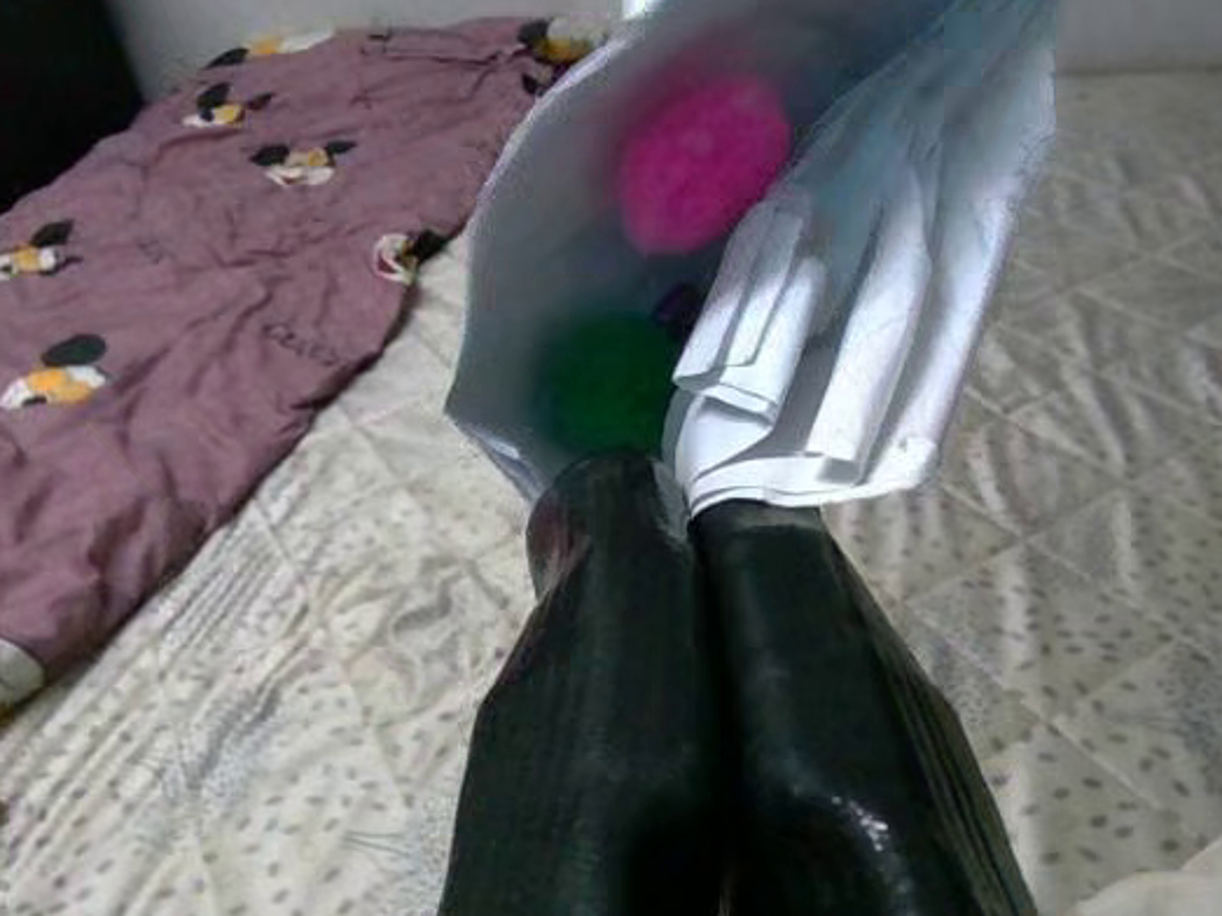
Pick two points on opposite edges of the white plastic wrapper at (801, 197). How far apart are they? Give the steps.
Physical size ~ 5.0 cm
Endpoints: (505, 155), (1007, 227)
Apparent size = sqrt((1007 - 505)**2 + (227 - 155)**2) = 507 px
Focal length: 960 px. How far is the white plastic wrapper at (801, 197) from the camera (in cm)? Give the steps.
Distance = focal length * physical size / apparent size = 960 * 5.0 / 507 = 9.5 cm
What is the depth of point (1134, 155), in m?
0.976
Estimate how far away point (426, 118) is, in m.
1.230
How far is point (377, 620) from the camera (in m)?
0.587
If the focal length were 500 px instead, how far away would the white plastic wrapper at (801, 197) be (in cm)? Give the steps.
Distance = focal length * physical size / apparent size = 500 * 5.0 / 507 = 4.9 cm
